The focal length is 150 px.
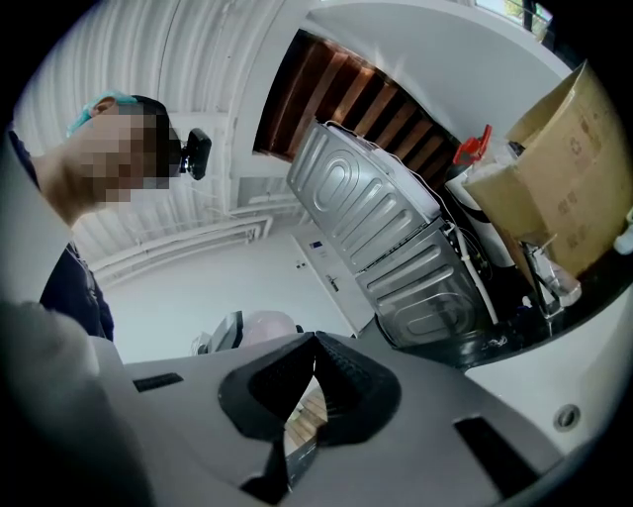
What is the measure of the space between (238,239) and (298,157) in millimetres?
1695

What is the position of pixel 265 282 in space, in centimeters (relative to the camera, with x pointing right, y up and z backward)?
(-73.6, -38.9, -202.3)

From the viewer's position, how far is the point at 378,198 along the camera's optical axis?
599 millimetres

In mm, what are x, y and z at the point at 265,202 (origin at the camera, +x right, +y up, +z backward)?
(-690, 699, -1854)

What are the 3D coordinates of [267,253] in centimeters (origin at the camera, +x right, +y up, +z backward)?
(-79.0, 1.9, -228.0)

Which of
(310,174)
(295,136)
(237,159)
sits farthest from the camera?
(295,136)

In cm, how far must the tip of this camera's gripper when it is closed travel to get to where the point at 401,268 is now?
63.4

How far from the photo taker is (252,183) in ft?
5.78

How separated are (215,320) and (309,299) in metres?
1.30

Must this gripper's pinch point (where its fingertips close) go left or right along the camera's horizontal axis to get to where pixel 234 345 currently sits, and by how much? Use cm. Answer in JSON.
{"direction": "left", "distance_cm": 8.7}

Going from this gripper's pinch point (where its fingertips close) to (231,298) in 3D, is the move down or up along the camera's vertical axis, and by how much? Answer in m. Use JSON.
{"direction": "down", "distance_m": 0.500}

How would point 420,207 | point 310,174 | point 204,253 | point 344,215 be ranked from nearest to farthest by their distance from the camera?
1. point 420,207
2. point 344,215
3. point 310,174
4. point 204,253

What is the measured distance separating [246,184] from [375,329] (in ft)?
9.01

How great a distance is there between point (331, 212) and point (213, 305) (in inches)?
70.09

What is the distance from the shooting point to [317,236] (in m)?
2.98

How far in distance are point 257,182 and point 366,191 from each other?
1701 millimetres

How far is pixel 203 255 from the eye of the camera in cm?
180.2

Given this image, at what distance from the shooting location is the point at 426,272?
53.4 centimetres

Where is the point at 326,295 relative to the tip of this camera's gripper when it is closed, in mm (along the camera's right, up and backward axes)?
(156, -597, -2238)

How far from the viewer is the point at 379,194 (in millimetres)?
591

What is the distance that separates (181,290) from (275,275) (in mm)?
1289

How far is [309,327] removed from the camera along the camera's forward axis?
1.96 meters

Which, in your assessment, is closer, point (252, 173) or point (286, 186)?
point (252, 173)

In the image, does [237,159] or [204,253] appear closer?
[237,159]

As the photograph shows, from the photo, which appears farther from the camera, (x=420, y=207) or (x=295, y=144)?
(x=295, y=144)

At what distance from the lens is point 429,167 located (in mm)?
1509

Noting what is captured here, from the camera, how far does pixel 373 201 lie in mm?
619
